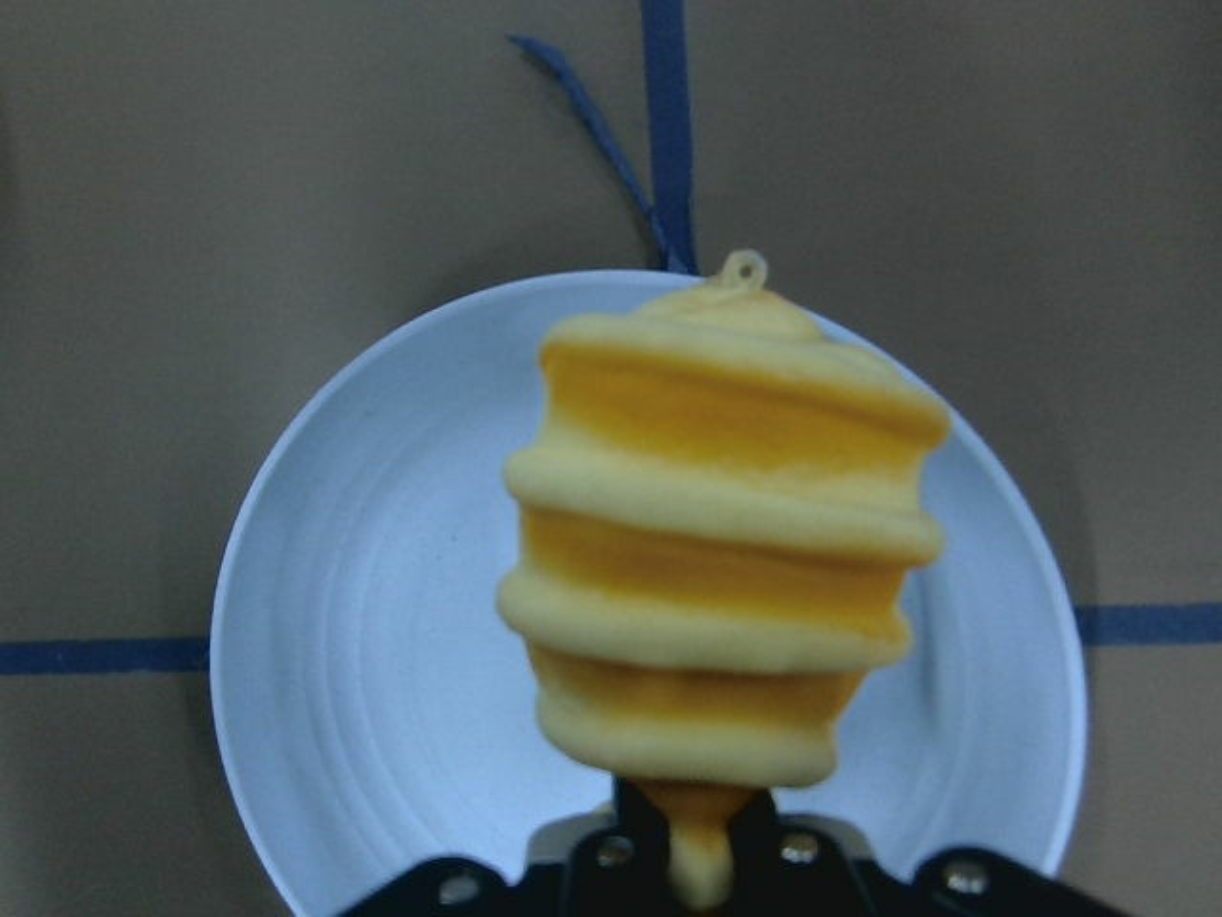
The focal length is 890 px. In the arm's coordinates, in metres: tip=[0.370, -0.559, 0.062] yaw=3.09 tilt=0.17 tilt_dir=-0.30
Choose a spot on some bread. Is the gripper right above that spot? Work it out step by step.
Bread: pixel (724, 556)
Going straight down, the gripper lands at: (680, 778)
Offset right in the image ≈ 0.011 m
Offset up in the image ≈ 0.047 m
Image right, in the arm's axes = (cos(yaw), sin(yaw)) = (cos(3.09), sin(3.09)) = (-0.999, 0.052)
Image up, in the arm's axes = (-sin(yaw), cos(yaw)) = (-0.052, -0.999)
Move = offset right · image right + offset up · image up = 0.011 · (-0.999, 0.052) + 0.047 · (-0.052, -0.999) = (-0.013, -0.046) m
Goal = tip + move = (0.370, -0.559) + (-0.013, -0.046) = (0.357, -0.605) m
Length of the move = √((-0.013)² + (-0.046)²) = 0.048 m
Lined up (within 0.02 m)? 0.048 ≥ 0.02, so no
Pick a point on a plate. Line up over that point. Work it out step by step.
Plate: pixel (365, 629)
Going straight down, the gripper lands at: (680, 778)
Offset right in the image ≈ -0.088 m
Offset up in the image ≈ 0.009 m
Image right, in the arm's axes = (cos(yaw), sin(yaw)) = (cos(3.09), sin(3.09)) = (-0.999, 0.052)
Image up, in the arm's axes = (-sin(yaw), cos(yaw)) = (-0.052, -0.999)
Move = offset right · image right + offset up · image up = -0.088 · (-0.999, 0.052) + 0.009 · (-0.052, -0.999) = (0.087, -0.014) m
Goal = tip + move = (0.370, -0.559) + (0.087, -0.014) = (0.457, -0.573) m
Length of the move = √(0.087² + (-0.014)²) = 0.088 m
Lined up before the move (within 0.02 m)? 0.088 ≥ 0.02, so no
